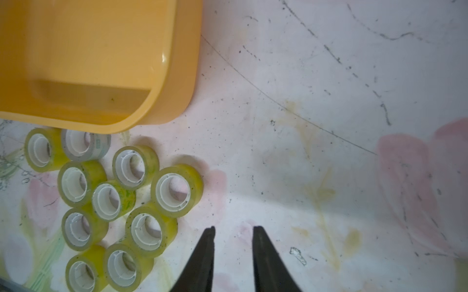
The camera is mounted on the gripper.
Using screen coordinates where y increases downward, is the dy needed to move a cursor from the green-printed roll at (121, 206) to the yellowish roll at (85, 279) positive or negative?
positive
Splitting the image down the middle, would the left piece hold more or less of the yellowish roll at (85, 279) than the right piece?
more
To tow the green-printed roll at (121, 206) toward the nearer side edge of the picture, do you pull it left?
yes
